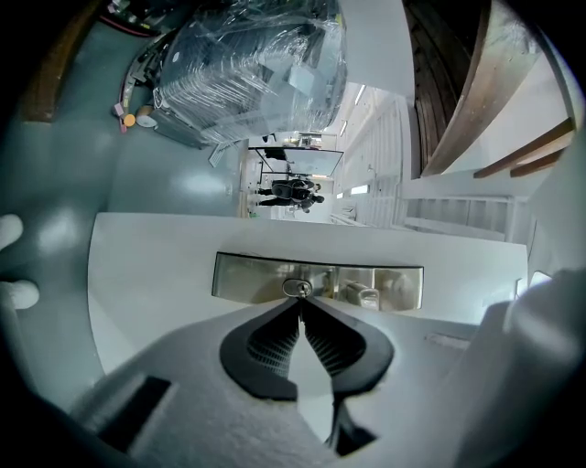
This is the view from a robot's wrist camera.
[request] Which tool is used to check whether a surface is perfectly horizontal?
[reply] A spirit level
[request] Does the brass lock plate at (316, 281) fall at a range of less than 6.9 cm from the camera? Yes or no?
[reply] No
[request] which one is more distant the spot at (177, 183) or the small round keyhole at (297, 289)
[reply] Of the two, the spot at (177, 183) and the small round keyhole at (297, 289), the farther is the spot at (177, 183).
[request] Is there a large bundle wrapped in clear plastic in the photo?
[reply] Yes
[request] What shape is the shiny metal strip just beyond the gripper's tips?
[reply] A long rectangle
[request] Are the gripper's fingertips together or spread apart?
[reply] Together (closed)
